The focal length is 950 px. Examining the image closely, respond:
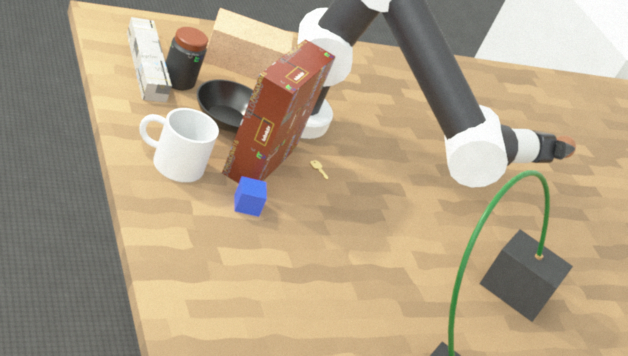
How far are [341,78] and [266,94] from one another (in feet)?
0.749

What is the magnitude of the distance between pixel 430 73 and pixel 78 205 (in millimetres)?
1356

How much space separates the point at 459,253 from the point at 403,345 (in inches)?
10.75

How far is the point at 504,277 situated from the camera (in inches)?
60.63

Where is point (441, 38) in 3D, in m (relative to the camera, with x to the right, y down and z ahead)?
(0.209, -0.229, 1.558)

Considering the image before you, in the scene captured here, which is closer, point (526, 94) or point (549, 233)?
point (549, 233)

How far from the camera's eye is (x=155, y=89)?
1.621 metres

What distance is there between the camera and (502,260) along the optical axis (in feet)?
5.021

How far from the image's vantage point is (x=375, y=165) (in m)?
1.730

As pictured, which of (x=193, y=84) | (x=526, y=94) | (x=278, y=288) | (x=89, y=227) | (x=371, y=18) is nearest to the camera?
(x=278, y=288)

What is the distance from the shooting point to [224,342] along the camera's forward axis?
4.209ft

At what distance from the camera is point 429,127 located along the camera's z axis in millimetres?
1895

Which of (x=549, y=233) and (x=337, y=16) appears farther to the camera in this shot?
(x=549, y=233)

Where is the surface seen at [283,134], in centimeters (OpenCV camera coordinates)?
(-4.9, -7.0, 151.9)

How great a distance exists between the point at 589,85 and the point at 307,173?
3.234 ft

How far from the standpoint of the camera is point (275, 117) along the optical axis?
1459mm

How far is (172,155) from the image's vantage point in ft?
4.834

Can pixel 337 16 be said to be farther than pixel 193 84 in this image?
No

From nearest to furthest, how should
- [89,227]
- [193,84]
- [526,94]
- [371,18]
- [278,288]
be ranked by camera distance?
[278,288] → [371,18] → [193,84] → [526,94] → [89,227]

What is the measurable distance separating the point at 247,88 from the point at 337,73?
0.577ft

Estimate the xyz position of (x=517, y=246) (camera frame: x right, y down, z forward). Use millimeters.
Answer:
(331, 111, 1541)

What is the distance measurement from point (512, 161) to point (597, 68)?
1.117 meters

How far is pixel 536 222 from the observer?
5.821ft
